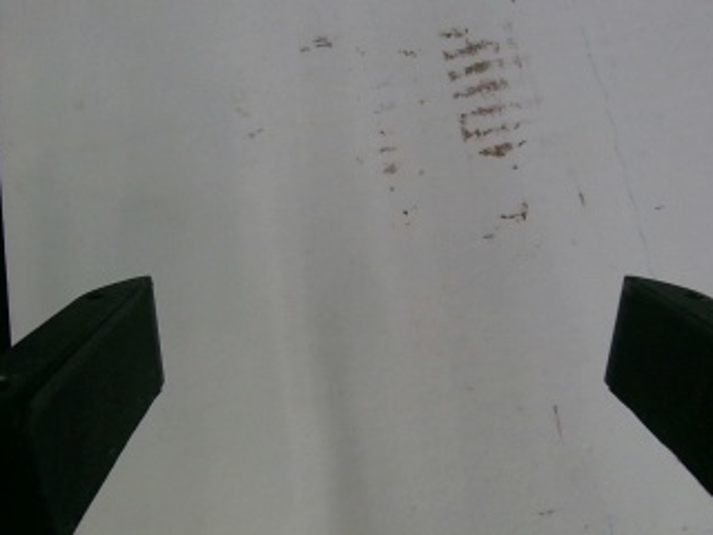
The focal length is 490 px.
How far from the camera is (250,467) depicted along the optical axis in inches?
8.31

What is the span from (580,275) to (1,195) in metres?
0.282

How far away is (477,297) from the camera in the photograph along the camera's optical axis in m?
0.230

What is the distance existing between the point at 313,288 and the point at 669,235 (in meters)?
0.176

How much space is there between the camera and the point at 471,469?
0.217 metres

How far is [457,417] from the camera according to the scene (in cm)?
22.1

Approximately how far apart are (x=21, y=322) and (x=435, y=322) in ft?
0.624

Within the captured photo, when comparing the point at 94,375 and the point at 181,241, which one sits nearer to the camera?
the point at 94,375

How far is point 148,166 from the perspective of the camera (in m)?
0.229

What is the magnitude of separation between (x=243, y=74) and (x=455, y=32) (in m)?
0.110

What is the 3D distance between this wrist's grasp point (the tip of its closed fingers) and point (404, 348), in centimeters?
11.6

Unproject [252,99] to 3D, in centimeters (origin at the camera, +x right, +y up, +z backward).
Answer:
(-5.1, 8.3, -23.7)

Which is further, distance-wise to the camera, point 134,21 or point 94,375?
point 134,21

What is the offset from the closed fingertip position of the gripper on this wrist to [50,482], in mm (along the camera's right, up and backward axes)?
(-44, -19, 53)

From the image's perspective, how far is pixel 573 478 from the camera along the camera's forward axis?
220mm

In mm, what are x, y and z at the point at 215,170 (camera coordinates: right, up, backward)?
(-68, 47, -231)

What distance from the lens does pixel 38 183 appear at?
0.224 m

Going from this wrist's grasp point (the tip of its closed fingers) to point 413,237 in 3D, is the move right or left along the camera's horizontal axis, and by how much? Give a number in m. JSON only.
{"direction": "right", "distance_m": 0.022}

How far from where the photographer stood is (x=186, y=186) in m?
0.228

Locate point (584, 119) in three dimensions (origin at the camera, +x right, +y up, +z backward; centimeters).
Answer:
(11.5, 7.5, -24.8)

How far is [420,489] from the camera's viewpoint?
0.214m

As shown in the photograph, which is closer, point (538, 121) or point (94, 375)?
point (94, 375)

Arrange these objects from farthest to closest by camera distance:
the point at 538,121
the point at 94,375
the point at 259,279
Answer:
the point at 538,121 > the point at 259,279 > the point at 94,375

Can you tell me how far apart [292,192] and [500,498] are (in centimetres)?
16.8

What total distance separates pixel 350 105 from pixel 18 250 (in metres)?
0.172

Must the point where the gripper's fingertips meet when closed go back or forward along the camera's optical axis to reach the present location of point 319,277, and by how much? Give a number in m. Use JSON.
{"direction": "forward", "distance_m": 0.114}

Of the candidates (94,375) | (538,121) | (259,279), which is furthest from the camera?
(538,121)
